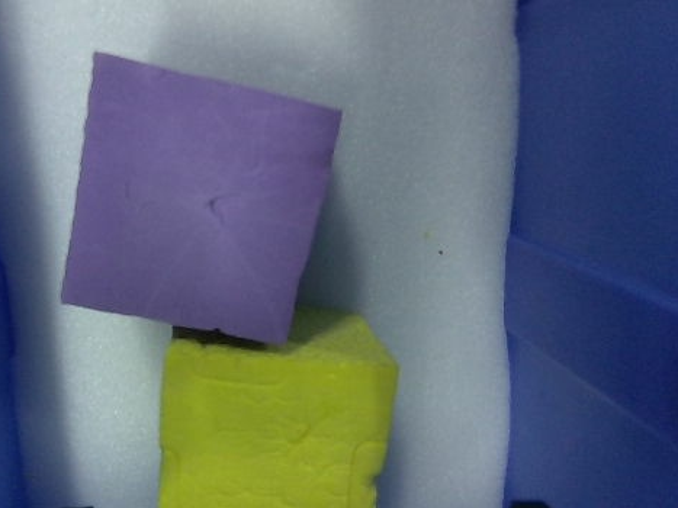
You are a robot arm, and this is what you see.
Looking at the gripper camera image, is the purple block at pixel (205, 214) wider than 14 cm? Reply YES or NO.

NO

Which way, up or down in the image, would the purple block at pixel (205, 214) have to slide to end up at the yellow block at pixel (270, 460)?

down

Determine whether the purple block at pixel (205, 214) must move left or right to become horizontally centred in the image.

right

